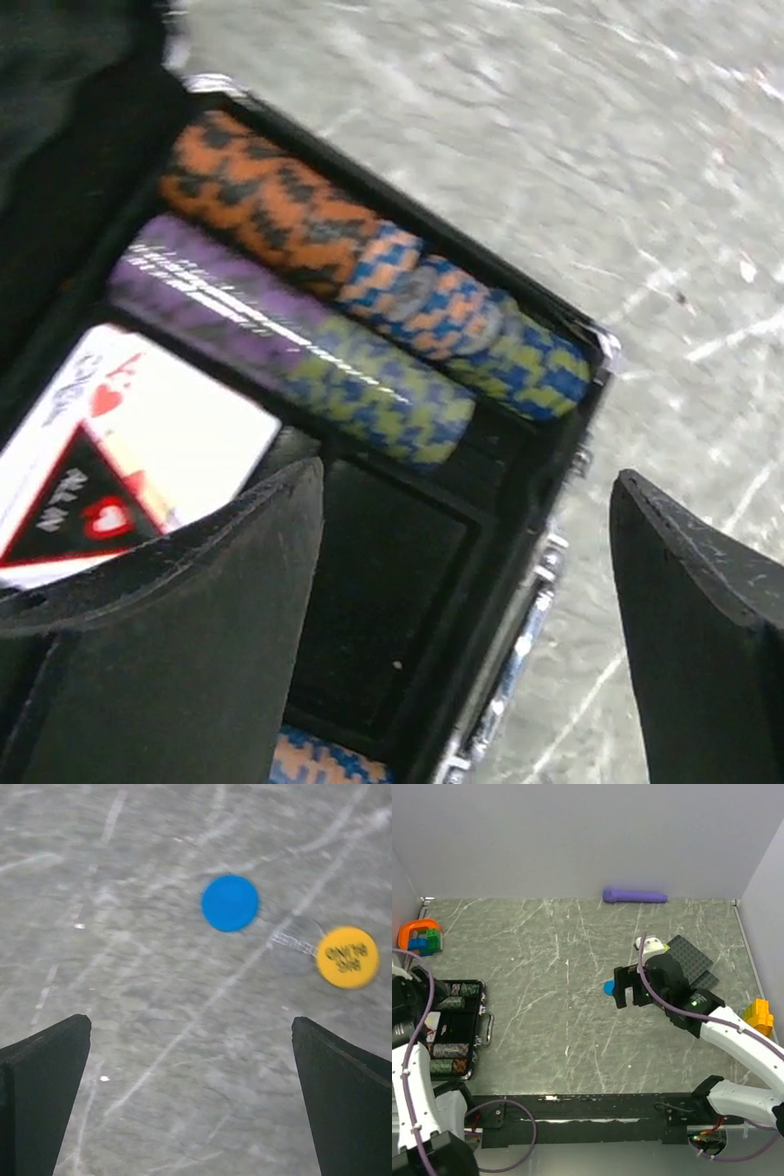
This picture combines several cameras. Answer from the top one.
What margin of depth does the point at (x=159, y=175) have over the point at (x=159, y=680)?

Something like 182 mm.

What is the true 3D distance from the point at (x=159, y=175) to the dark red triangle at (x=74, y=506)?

About 119 mm, straight-line.

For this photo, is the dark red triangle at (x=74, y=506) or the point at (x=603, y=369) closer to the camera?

The dark red triangle at (x=74, y=506) sits closer.

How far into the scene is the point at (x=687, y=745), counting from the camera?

Estimated at 85 mm.

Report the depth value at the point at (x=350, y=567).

Somewhere near 297 mm.

